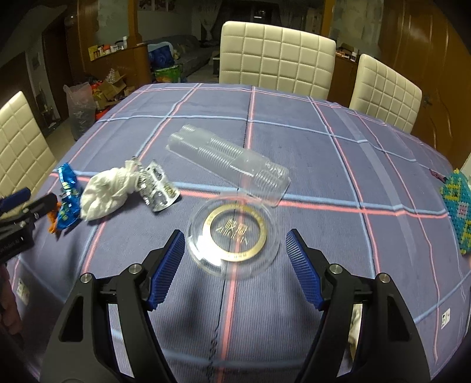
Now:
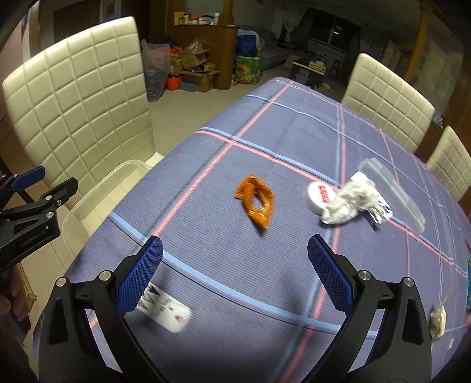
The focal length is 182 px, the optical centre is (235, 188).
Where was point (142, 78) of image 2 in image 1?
[42, 136]
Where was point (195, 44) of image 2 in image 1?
[111, 73]
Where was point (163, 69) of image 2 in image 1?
[89, 107]
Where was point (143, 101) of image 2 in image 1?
[48, 154]
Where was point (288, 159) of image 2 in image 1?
[87, 172]
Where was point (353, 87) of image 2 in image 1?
[224, 60]
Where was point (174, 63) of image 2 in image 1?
[97, 98]
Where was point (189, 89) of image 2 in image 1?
hidden
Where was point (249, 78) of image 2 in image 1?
hidden
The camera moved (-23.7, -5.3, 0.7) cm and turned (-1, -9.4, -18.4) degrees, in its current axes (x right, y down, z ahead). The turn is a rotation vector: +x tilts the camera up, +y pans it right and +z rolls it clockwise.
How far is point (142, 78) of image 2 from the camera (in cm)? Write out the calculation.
Same point in image 1: (42, 136)
Lens distortion: too large to triangulate
Depth by eye: about 39.5 cm
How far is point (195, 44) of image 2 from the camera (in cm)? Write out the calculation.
Same point in image 1: (111, 73)
Lens distortion: too large to triangulate
Depth by eye: about 159.7 cm
